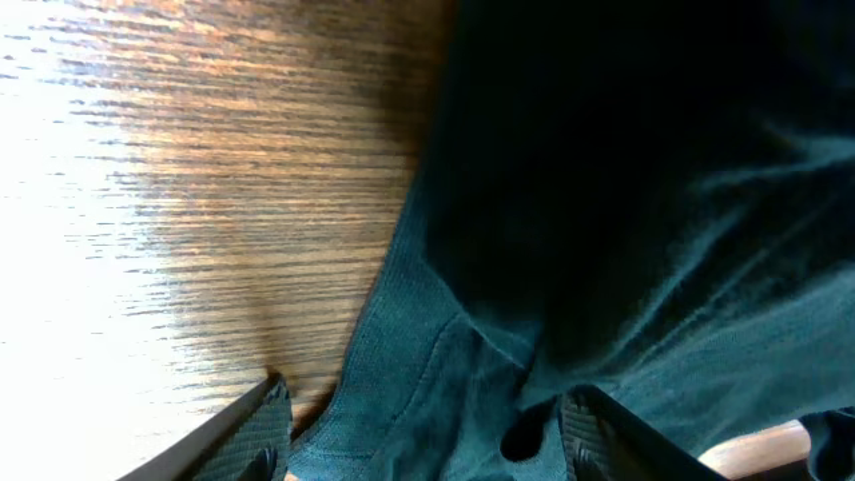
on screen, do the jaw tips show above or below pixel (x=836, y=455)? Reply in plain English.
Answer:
In the photo, the jaw tips are above pixel (x=836, y=455).
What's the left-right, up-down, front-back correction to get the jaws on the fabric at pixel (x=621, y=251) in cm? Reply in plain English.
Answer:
Should be 3.8 centimetres to the right, 3.4 centimetres up and 0.3 centimetres forward.
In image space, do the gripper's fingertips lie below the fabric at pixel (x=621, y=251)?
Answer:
Yes.
